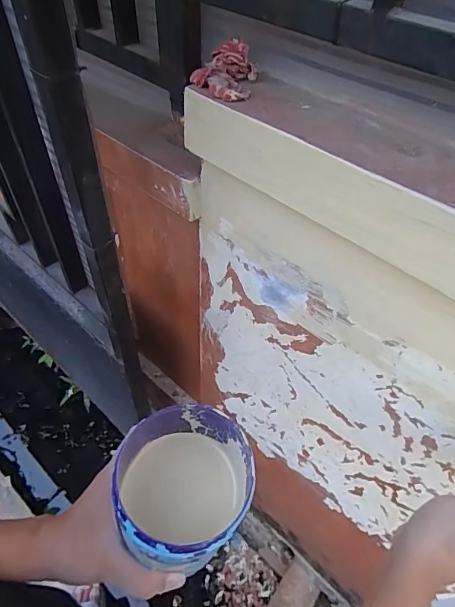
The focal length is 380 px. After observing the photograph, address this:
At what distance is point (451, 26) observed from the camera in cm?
28.9

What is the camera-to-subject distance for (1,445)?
174.9 centimetres

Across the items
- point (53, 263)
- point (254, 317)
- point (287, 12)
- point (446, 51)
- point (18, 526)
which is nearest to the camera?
point (446, 51)

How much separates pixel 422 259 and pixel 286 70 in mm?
292

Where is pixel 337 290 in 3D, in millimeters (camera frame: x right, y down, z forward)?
(140, -19, 481)

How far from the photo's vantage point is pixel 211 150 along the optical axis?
45.0 centimetres

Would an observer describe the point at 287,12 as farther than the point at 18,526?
No

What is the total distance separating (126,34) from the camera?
63.4cm

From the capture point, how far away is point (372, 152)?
354mm

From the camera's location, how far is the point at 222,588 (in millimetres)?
1507

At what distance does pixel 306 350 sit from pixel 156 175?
35.5cm

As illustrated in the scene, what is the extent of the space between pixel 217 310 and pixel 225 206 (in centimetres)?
25.3

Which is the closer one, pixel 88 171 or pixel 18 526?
pixel 18 526

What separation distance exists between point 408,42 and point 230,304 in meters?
0.472

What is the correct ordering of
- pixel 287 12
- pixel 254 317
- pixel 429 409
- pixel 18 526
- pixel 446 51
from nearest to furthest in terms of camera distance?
pixel 446 51 → pixel 287 12 → pixel 18 526 → pixel 429 409 → pixel 254 317

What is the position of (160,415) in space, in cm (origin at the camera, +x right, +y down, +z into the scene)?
(-5.7, 9.3, 35.2)

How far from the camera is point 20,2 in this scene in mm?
321

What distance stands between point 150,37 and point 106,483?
0.610 metres

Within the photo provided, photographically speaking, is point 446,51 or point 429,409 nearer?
point 446,51

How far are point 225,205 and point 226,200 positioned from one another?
12 mm

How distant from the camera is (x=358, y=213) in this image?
367mm

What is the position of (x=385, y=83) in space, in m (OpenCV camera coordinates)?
(0.166, -0.230, 0.366)

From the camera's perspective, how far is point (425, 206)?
31.5cm
